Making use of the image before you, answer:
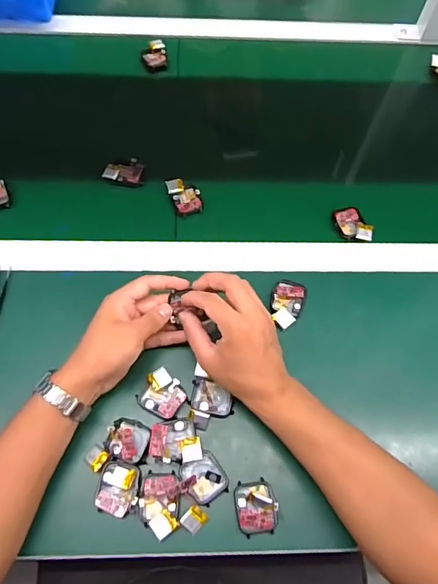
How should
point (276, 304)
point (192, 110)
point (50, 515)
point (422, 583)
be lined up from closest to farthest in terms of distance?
1. point (422, 583)
2. point (50, 515)
3. point (276, 304)
4. point (192, 110)

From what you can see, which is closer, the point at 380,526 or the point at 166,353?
the point at 380,526

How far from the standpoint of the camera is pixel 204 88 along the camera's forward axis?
118.0cm

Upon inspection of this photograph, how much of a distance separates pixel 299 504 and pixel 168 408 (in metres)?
0.156

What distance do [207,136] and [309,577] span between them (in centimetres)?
102.4

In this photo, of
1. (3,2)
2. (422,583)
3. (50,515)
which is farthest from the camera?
(3,2)

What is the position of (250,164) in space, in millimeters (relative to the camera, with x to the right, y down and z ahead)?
(85, -339, 1190)

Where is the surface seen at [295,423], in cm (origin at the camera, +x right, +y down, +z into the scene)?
(7.1, 12.2, 41.2)

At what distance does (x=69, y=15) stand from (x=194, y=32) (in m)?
0.201

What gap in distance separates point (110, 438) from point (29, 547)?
0.374ft

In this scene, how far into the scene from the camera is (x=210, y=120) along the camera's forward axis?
47.05 inches

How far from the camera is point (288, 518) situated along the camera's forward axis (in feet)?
1.385

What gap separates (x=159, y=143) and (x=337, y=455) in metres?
1.076

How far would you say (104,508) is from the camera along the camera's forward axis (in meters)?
0.412

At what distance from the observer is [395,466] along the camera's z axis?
15.54 inches

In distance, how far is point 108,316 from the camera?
431 millimetres

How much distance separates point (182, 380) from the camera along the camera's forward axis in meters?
0.472

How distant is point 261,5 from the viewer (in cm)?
83.7

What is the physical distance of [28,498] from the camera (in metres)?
0.394

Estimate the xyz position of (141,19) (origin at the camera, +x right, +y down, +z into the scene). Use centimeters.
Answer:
(-12.6, -44.5, 72.8)

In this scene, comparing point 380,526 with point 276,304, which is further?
point 276,304

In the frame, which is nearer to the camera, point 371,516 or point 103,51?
point 371,516

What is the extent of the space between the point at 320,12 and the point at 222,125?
1.374ft
